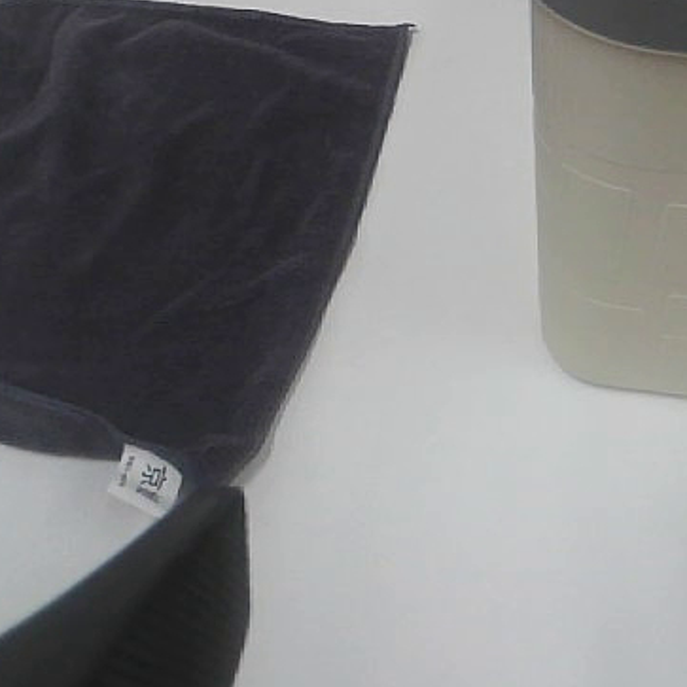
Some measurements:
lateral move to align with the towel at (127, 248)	left by 0.165m
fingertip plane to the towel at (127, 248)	0.339m
